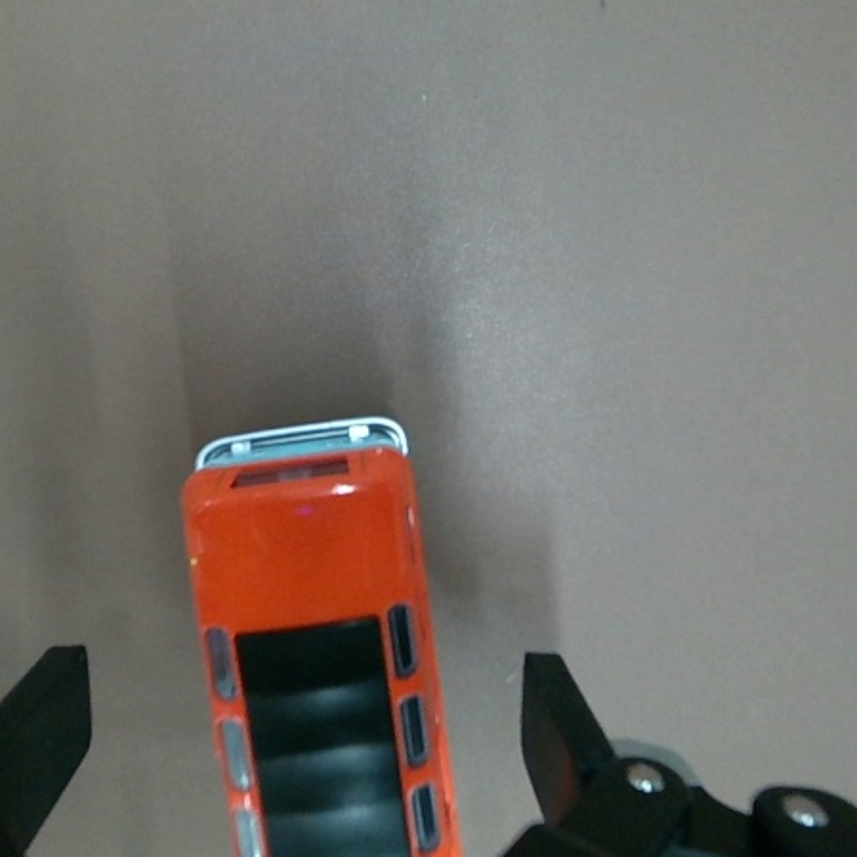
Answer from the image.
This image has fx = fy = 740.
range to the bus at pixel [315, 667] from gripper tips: 3 cm
